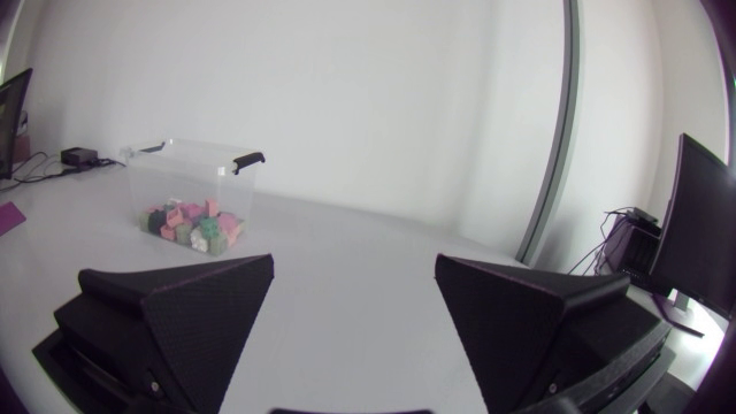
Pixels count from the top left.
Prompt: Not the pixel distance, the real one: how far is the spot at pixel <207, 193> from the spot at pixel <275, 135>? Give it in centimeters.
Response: 43.0 cm.

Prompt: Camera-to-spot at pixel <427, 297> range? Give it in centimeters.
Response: 43.6 cm.

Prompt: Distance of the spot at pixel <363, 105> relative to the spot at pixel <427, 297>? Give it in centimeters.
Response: 55.2 cm.

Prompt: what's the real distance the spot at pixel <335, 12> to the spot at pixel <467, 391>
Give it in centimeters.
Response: 92.3 cm.

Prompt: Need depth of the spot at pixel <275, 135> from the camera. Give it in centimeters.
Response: 75.9 cm.

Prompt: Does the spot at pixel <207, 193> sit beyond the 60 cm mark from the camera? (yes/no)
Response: No.

